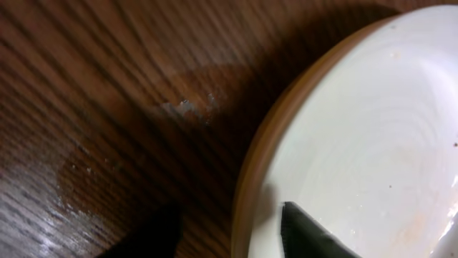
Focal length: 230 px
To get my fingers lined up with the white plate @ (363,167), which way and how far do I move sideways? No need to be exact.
Right by 3 in
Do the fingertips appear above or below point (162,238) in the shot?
Above
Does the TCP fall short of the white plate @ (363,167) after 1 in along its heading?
Yes
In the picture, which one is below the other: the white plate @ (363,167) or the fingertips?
The fingertips
